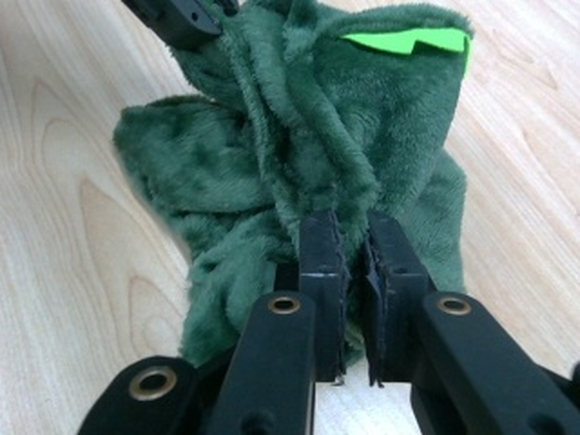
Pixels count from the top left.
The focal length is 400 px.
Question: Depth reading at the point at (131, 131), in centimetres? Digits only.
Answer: 17.7

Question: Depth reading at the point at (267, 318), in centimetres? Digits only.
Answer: 6.7

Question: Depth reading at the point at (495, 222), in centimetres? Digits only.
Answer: 20.0

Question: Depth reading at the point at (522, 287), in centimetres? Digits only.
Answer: 18.4

